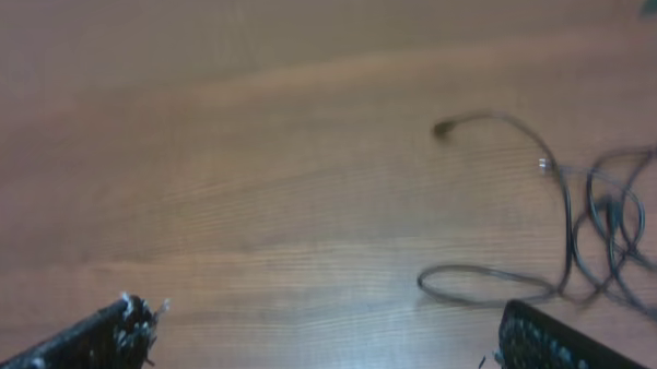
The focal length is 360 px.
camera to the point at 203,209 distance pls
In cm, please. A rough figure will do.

around 50 centimeters

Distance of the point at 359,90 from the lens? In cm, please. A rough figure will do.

around 59 centimeters

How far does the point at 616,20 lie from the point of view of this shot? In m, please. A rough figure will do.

around 0.60 meters

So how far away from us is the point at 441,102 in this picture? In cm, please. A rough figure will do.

around 55 centimeters

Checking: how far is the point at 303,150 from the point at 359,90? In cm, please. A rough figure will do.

around 15 centimeters

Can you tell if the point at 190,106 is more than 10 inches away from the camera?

yes

